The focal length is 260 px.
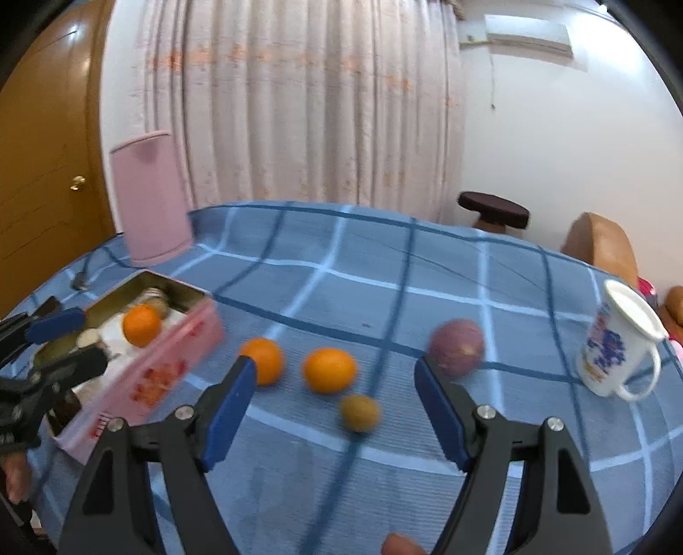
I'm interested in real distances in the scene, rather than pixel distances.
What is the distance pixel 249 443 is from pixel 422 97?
2180mm

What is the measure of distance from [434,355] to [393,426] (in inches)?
2.48

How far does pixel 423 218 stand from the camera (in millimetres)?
2070

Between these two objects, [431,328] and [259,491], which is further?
[431,328]

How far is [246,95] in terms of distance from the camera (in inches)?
32.81

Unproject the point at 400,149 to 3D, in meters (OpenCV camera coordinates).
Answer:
(0.455, -0.974, 1.554)

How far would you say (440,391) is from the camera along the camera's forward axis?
3.27 inches

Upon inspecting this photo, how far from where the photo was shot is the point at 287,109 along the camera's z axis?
100.6 centimetres

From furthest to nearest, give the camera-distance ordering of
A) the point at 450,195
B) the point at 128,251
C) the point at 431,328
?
the point at 450,195 → the point at 128,251 → the point at 431,328

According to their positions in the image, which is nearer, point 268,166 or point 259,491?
point 259,491

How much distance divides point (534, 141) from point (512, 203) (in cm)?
64.8

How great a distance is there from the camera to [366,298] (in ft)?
0.968

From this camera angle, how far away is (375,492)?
0.411 feet

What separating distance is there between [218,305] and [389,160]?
1.615 m

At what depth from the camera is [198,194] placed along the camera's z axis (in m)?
0.938

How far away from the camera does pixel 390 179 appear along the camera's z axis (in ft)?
5.324

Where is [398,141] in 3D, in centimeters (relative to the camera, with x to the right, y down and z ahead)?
(43.6, -101.5, 150.5)
